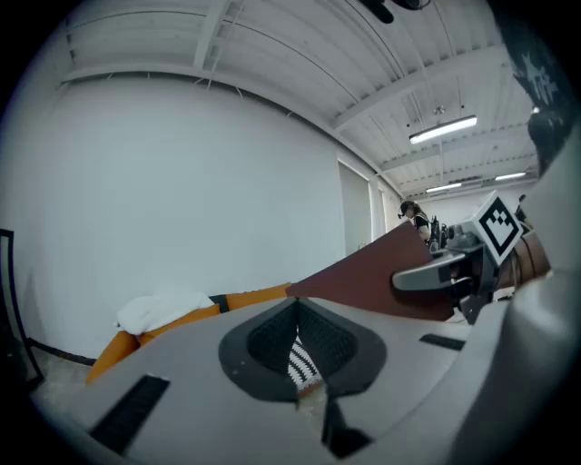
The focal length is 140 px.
Q: At what distance from the camera does the point at (x=249, y=153) appear (centimeters)? Number only.
A: 115.3
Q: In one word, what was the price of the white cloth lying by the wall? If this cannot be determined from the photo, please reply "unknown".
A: Unknown
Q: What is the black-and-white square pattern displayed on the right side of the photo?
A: It is a fiducial marker, a printed pattern used for visual tracking.
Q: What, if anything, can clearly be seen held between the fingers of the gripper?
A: Nothing clearly visible
Q: If you measured straight from the point at (x=299, y=331) to the spot at pixel (x=382, y=278) with a ruler, what would you get (centimeters)? Number only.
A: 12.1
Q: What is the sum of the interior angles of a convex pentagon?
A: The interior angles of a convex pentagon sum to 540 degrees.
Q: the depth at the point at (x=299, y=331) (centimeters)? Number only.
A: 9.4
